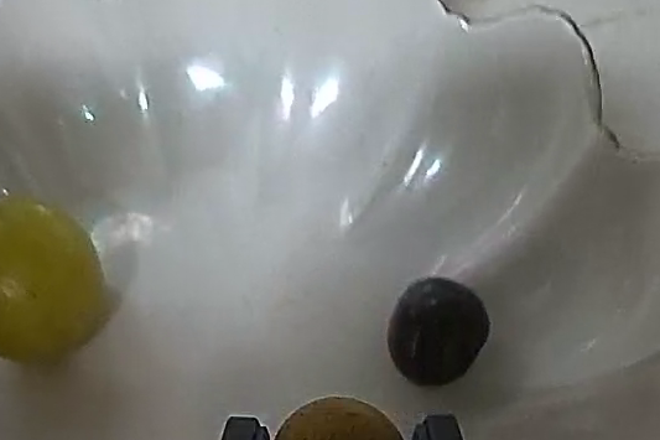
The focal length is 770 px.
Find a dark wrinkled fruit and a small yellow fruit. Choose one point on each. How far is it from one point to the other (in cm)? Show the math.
Dark wrinkled fruit: at (441, 322), depth ≈ 19.6 cm
Small yellow fruit: at (21, 272), depth ≈ 19.9 cm
Gap across the image ≈ 11.5 cm
Depth gap = 19.9 - 19.6 = 0.3 cm
Total distance = sqrt(gap across the image^2 + depth gap^2) = sqrt(11.5^2 + 0.3^2) = 11.5 cm
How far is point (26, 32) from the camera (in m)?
0.237
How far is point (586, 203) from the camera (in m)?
0.190
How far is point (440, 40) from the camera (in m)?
0.218
